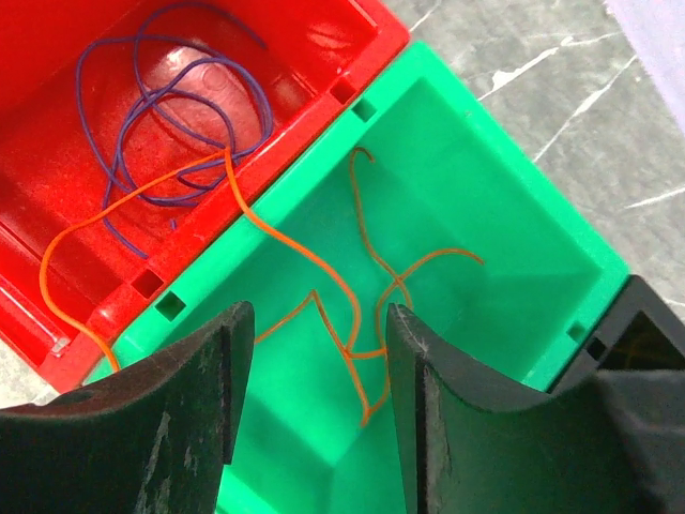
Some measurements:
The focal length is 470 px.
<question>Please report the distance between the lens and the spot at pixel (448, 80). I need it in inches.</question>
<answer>Depth: 6.5 inches.</answer>
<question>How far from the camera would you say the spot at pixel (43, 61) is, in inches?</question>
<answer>Around 7.5 inches.</answer>
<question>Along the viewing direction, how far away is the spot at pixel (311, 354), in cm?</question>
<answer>About 22.6 centimeters from the camera.</answer>
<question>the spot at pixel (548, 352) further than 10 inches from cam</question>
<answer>no</answer>
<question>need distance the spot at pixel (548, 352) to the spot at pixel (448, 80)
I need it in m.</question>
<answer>Around 0.104 meters, point to point.</answer>
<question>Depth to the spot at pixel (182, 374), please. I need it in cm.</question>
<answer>The spot at pixel (182, 374) sits about 8.5 centimeters away.</answer>
